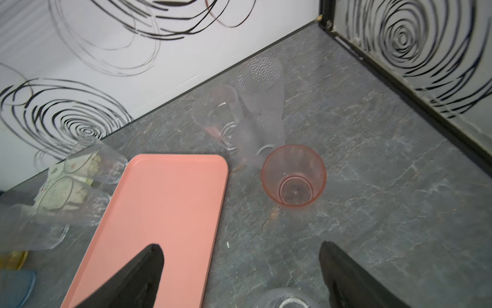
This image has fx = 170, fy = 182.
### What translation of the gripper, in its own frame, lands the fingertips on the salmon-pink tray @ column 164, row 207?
left by 0.144 m, then down by 0.153 m, then forward by 0.197 m

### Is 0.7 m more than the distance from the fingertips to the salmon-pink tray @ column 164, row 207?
yes

